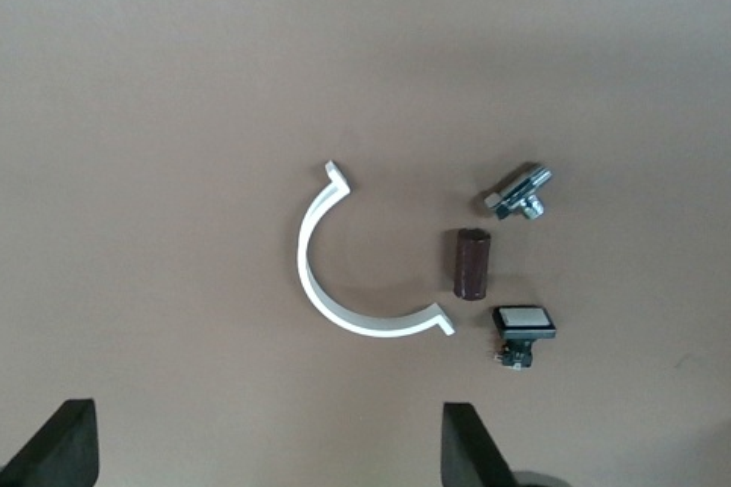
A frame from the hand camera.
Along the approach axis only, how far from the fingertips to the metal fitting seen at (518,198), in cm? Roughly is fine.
35 cm

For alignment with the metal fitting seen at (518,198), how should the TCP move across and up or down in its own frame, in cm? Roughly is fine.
20 cm to the right, 4 cm up

